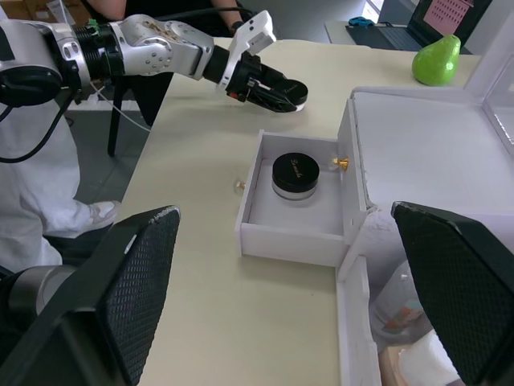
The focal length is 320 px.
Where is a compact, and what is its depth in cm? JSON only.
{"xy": [295, 170], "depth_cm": 32.6}
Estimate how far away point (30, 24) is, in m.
0.310
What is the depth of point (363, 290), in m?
0.226
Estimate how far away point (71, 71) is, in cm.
33.0
